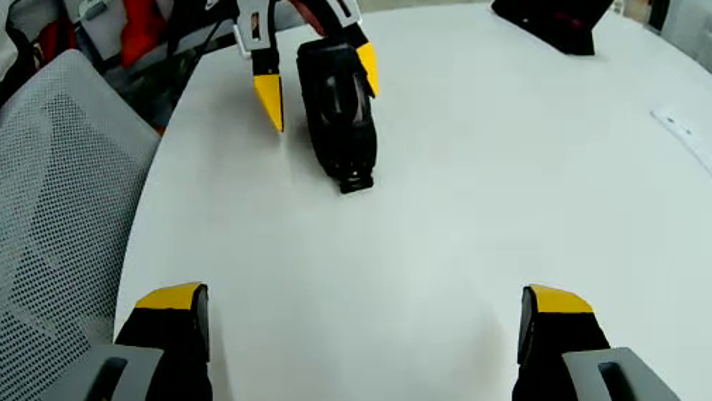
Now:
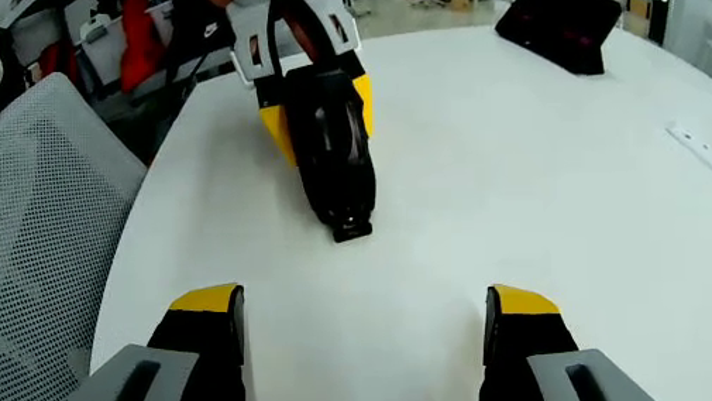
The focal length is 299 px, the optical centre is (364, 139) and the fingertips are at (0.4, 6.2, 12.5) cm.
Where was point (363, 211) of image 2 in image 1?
[365, 167]
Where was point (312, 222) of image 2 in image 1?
[319, 176]
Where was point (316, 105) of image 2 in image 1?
[328, 73]
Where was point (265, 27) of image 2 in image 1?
[267, 5]
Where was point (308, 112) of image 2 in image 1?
[317, 80]
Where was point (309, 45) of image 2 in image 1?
[315, 21]
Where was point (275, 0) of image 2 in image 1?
out of view
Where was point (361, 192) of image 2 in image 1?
[364, 151]
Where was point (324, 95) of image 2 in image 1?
[334, 66]
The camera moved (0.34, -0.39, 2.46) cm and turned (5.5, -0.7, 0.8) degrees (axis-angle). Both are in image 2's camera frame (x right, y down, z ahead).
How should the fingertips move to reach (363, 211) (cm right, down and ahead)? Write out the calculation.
In image 1: (365, 167)
Lens distortion: small
With the camera's turn undone = (365, 167) rotated by (-5.5, 0.7, -0.8) degrees = (369, 196)
Parallax in y = 196 − 211 = -15 px
Pixels from centre = 196 − 139 = 57 px
Depth = (focal length × move down − pixels from centre × move ahead) ÷ parallax = (299 × (-0.39) − 57 × 2.46) ÷ (-15) = (-116.61 − 140.22) ÷ (-15) = -256.83 ÷ (-15) = 17.1 cm
Right of the camera = (x − centre x) × depth ÷ focal length = (363 − 364) × 17.1 ÷ 299 = -0.1 cm
Down from the camera = (y − centre y) × depth ÷ focal length = (211 − 139) × 17.1 ÷ 299 = 4.1 cm
Offset = (right, down, depth) − fingertips = (-0.1, 4.1, 17.1) − (0.4, 6.2, 12.5) = (-0.5, -2.1, 4.6) cm
If I closed now, would that point be between the fingertips? no
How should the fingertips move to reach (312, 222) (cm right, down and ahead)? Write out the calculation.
In image 1: (319, 176)
Lens distortion: too large to triangulate
Depth ≈ 19.2 cm
Right of the camera ≈ -3.5 cm
Down from the camera ≈ 5.5 cm
Offset = (right, down, depth) − fingertips = (-3.5, 5.5, 19.2) − (0.4, 6.2, 12.5) = (-3.9, -0.7, 6.7) cm
If I closed now, would that point be between the fingertips? no
